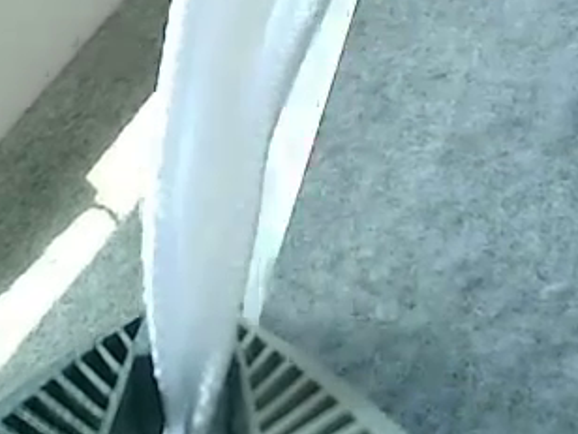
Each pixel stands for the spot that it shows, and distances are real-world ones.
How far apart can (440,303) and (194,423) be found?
0.17 meters

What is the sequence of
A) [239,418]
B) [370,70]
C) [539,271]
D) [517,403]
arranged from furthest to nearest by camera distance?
1. [370,70]
2. [539,271]
3. [517,403]
4. [239,418]

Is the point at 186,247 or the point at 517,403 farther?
the point at 517,403

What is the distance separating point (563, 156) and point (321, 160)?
96 millimetres

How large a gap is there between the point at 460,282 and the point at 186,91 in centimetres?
18.1

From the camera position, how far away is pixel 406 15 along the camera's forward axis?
38.6 centimetres

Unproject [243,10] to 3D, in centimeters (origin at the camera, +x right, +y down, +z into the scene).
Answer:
(-0.7, -3.3, 13.4)

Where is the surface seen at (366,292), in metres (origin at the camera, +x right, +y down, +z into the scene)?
(0.027, 0.026, 0.303)

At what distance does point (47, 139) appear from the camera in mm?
470

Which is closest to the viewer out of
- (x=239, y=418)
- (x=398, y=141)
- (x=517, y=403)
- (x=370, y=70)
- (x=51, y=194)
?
(x=239, y=418)

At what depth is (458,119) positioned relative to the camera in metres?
0.33

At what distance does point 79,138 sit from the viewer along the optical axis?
0.46 metres

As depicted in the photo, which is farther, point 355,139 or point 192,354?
point 355,139

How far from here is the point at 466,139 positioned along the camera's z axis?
32.5 centimetres

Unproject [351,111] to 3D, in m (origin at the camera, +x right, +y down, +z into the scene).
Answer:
(0.027, -0.045, 0.364)

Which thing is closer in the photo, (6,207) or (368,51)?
(368,51)

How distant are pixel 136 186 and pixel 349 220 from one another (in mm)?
125

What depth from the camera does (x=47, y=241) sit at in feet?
1.35

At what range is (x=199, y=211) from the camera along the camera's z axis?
12.4 centimetres

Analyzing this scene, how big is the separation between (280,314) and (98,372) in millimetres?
200

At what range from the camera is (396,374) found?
0.910 ft

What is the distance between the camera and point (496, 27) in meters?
0.35

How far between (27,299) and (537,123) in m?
0.23
